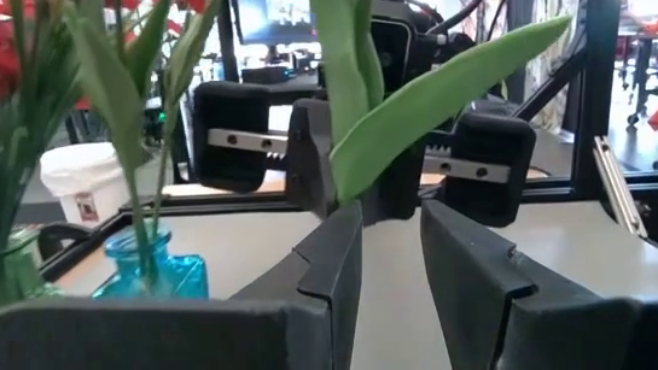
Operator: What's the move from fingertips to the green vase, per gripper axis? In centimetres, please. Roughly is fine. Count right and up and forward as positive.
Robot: (-26, -12, 13)
